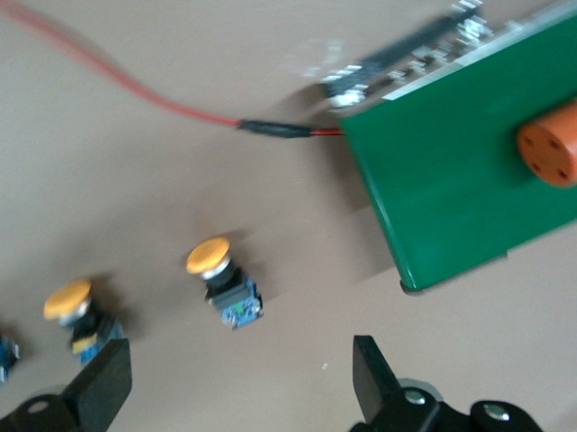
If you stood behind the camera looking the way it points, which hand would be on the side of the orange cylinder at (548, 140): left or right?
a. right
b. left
a
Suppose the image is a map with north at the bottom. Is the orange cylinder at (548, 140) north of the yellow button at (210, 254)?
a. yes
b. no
b
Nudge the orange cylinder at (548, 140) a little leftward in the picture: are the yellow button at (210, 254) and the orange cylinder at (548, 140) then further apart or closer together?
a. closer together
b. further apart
a
